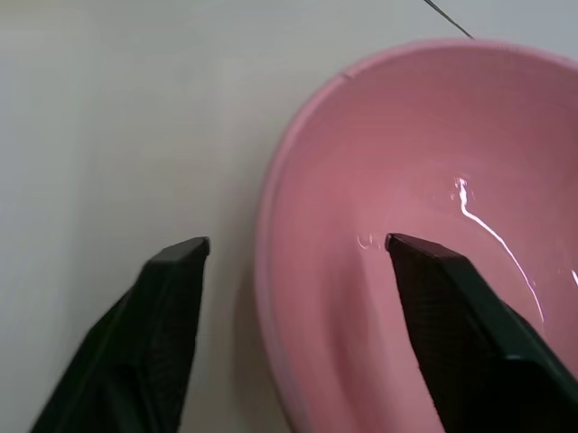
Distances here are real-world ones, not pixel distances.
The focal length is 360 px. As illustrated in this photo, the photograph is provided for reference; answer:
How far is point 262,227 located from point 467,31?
0.186 m

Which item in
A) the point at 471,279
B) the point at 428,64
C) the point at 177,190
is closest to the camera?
the point at 471,279

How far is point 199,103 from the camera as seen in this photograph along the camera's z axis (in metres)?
0.156

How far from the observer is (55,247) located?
5.08 inches

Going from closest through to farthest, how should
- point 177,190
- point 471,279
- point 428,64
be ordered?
point 471,279
point 428,64
point 177,190

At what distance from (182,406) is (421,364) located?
0.054 metres

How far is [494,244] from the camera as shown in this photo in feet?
0.454

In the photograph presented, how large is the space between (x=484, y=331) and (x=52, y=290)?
0.132 meters

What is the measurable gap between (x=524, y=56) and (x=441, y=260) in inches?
3.02

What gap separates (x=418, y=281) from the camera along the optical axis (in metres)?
0.082

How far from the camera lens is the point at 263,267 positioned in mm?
81

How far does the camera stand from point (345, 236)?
0.392 ft

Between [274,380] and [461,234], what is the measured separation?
0.100m

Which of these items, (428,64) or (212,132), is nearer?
(428,64)

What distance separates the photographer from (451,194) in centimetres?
13.7

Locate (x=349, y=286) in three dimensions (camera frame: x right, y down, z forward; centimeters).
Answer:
(2.1, 2.3, 11.6)

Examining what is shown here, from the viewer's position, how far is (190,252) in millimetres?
82

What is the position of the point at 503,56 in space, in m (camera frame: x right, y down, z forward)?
(0.066, -0.048, 0.106)

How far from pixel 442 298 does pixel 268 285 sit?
1.44 inches

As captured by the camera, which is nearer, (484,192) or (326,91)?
(326,91)

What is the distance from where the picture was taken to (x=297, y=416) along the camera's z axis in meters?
0.067

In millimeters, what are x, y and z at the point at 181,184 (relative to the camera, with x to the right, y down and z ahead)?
(-41, -13, 144)

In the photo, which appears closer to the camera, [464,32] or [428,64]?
[428,64]
